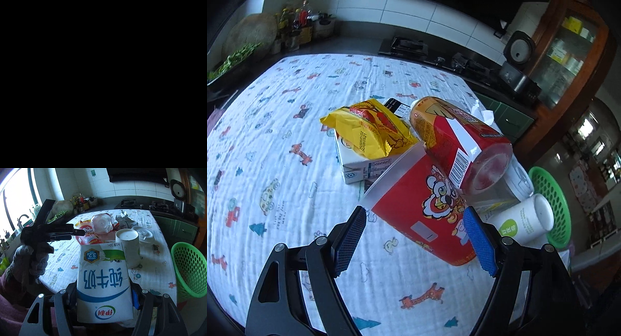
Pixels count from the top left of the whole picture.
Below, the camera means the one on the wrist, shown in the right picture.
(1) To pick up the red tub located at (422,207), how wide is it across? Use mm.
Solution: 61 mm
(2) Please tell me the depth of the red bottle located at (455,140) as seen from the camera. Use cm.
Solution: 14.2 cm
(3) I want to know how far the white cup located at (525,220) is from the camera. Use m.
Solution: 0.146 m
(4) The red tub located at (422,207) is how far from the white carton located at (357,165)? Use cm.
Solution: 8.6 cm
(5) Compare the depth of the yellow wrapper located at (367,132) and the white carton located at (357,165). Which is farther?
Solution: the white carton
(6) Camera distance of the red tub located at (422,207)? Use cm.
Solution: 12.2 cm
